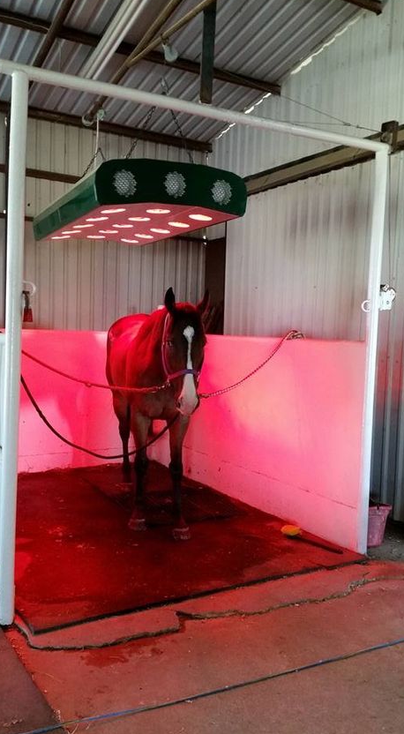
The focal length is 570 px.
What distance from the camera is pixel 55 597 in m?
2.97

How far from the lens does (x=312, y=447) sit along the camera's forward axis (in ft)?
13.4

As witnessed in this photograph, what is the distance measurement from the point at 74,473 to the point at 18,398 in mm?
3086

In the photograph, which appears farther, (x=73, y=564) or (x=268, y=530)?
(x=268, y=530)

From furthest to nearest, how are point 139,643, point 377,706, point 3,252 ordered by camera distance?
1. point 3,252
2. point 139,643
3. point 377,706

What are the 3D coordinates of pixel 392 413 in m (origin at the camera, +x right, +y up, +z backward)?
(1.47, -0.36, -4.40)

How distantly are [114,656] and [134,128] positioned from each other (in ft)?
19.3

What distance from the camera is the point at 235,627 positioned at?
275 cm

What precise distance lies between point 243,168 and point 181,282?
163 cm

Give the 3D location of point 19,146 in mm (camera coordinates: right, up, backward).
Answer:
(-846, 1022, -2641)

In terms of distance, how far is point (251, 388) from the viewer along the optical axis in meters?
4.71

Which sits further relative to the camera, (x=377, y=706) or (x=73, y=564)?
(x=73, y=564)

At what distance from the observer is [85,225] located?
4.52 m

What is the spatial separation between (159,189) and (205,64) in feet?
3.62

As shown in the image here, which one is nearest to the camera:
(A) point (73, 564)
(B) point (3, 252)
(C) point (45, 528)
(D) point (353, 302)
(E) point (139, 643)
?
(E) point (139, 643)

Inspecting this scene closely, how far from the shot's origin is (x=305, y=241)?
537 centimetres

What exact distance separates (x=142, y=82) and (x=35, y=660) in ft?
17.2

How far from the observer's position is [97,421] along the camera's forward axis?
6.01m

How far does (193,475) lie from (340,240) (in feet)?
8.50

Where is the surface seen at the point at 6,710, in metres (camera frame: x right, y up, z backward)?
(-0.72, -1.26, -2.08)

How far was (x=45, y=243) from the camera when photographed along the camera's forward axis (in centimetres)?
641

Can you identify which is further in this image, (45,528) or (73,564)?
(45,528)

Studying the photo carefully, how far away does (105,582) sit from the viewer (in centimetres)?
317
